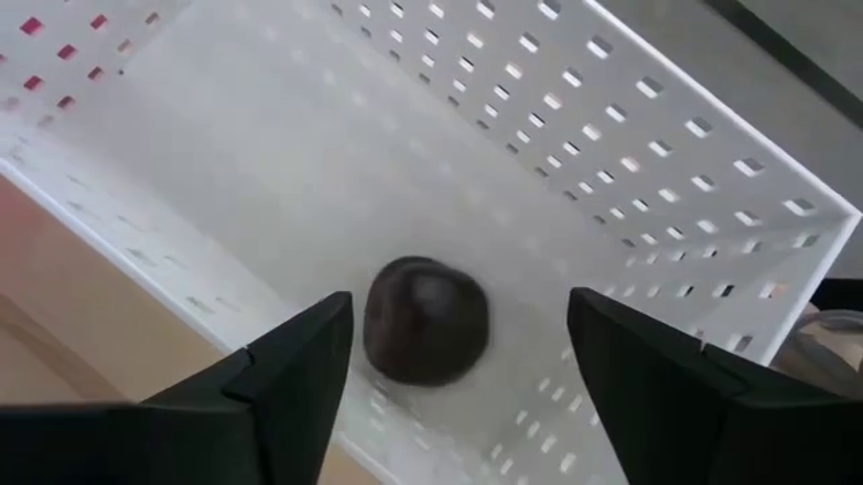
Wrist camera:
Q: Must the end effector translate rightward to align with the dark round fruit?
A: No
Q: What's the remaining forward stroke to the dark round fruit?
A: About 3.1 inches
